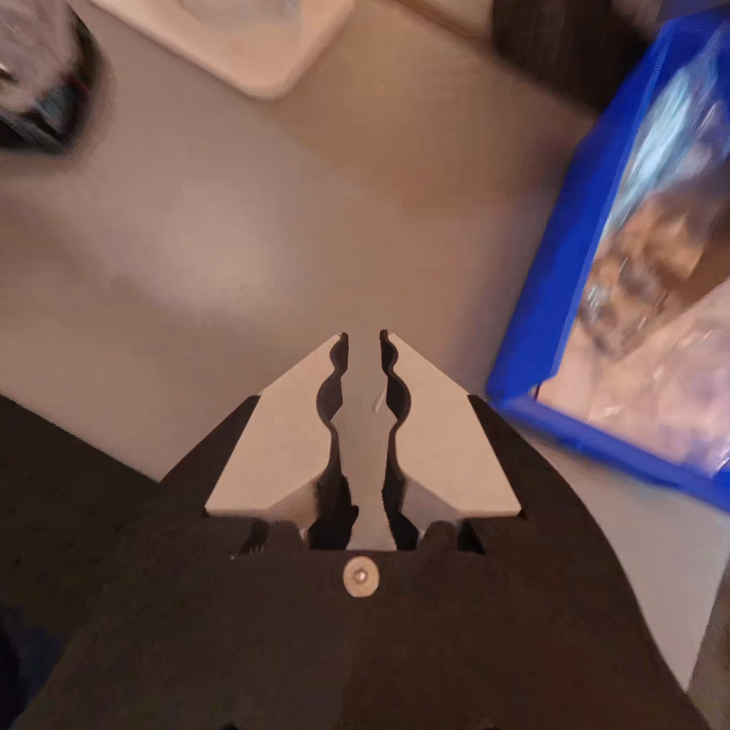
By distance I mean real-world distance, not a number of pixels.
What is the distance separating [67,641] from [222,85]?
45.0 centimetres

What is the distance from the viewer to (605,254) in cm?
23.4

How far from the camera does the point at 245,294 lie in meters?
0.26

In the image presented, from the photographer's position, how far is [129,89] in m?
0.28

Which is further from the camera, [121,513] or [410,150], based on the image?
[410,150]

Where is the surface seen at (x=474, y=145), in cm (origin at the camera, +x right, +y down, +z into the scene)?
(10.6, -21.2, 29.6)

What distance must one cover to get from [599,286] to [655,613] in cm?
25.9

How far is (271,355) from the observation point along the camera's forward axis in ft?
0.82

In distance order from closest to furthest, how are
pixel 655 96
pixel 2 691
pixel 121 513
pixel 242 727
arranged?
1. pixel 242 727
2. pixel 121 513
3. pixel 655 96
4. pixel 2 691

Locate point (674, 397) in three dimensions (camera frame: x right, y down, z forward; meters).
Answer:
(0.229, 0.024, 0.227)

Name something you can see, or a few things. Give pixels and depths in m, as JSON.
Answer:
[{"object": "grey table", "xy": [237, 237], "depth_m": 0.262}, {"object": "blue bin", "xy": [584, 253], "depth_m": 0.177}]

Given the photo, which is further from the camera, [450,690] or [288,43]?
[288,43]

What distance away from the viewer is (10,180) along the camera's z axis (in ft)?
0.83

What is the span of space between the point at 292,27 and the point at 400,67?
10.9 cm

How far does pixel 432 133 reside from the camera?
0.29 meters

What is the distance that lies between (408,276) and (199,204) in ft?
0.63

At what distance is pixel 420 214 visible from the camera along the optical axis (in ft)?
0.92

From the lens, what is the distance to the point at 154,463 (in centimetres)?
23.0
